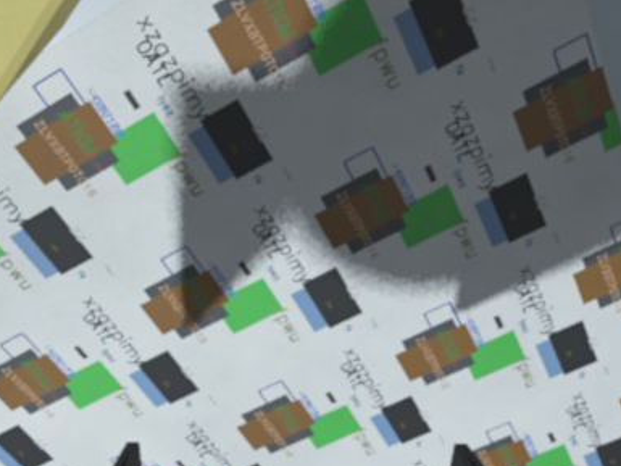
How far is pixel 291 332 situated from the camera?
0.591 ft

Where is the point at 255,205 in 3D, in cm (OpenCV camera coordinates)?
(-1.3, -0.6, 16.1)

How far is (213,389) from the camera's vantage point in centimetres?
18.6

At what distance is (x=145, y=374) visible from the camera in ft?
0.59

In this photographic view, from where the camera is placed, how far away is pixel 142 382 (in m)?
0.18

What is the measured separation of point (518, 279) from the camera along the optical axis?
7.16 inches

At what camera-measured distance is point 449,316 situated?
0.606 ft

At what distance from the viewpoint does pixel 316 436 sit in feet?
0.65

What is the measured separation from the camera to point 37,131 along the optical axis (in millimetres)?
144

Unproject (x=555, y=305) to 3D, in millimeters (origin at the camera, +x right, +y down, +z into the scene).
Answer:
(64, 20, 188)

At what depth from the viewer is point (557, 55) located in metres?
0.15
